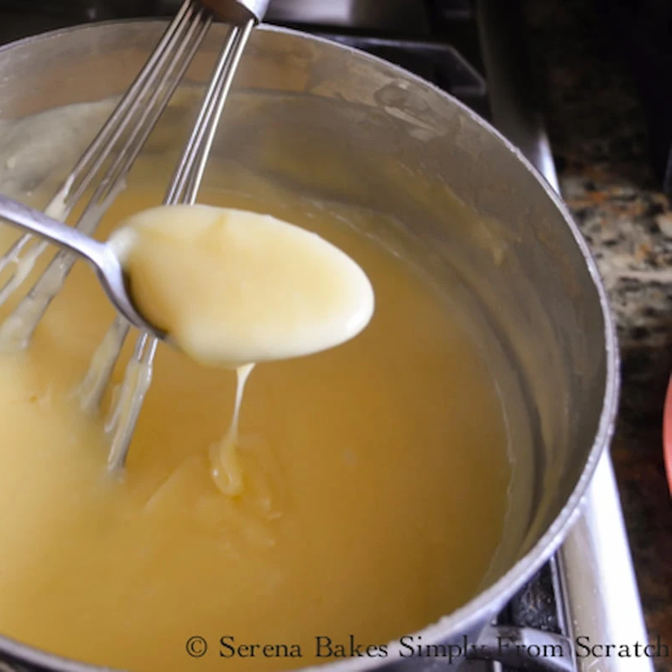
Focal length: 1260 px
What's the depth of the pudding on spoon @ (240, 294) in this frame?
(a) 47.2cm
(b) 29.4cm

b

